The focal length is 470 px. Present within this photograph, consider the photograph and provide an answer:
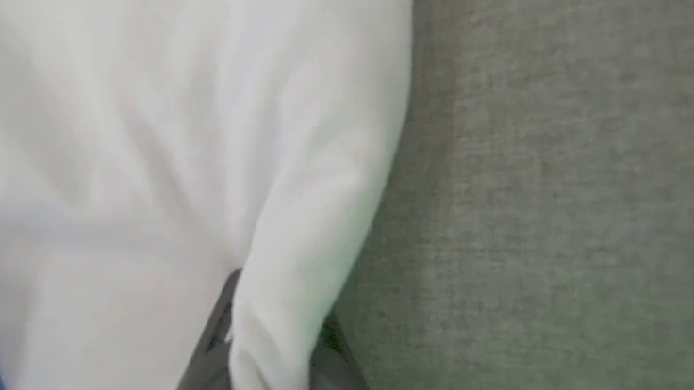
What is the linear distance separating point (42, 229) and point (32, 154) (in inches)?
0.89

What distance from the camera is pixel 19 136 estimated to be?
0.12m

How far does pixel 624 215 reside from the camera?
3.05 inches

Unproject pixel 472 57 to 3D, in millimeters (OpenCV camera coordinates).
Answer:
(23, -26, 93)

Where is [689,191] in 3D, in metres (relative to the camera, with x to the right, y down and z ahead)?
(0.050, 0.000, 0.075)

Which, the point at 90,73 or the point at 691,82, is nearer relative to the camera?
the point at 691,82

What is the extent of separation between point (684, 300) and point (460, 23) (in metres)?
0.06

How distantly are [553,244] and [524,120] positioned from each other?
2.2 centimetres

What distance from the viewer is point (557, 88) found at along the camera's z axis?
8.6 centimetres

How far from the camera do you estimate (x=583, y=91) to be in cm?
8.4

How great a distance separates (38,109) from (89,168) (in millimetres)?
29

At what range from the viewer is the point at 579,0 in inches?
3.41

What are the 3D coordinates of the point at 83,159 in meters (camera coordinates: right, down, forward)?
(-0.073, -0.010, 0.121)

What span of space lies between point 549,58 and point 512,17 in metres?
0.01

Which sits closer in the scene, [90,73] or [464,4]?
[464,4]

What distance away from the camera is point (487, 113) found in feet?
0.29

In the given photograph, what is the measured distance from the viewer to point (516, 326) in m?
0.08

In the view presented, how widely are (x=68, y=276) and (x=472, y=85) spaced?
0.364ft

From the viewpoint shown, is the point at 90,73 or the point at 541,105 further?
the point at 90,73

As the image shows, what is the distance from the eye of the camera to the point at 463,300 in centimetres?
8.4

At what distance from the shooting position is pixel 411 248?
0.292 ft
